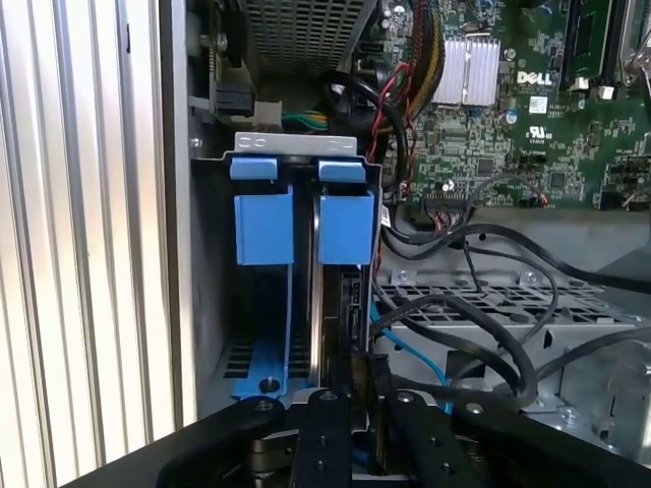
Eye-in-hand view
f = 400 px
How far does the point at (634, 434) lie from the point of view of this shot?

184 mm

The point at (272, 153) and the point at (115, 209): distance?

189 mm

What's the depth to the point at (272, 153)?

146 mm

Seen from the camera, which is farther off, the point at (321, 240) or the point at (115, 209)?

the point at (115, 209)

Which lies at the greater depth: the point at (251, 448) or the point at (467, 469)?

the point at (251, 448)

Report the depth value at the point at (237, 446).

92 mm

distance from the point at (321, 240) to the point at (634, 434)?

172 mm

Can you estimate how far the point at (251, 448) is from the point at (237, 446)?

4 mm

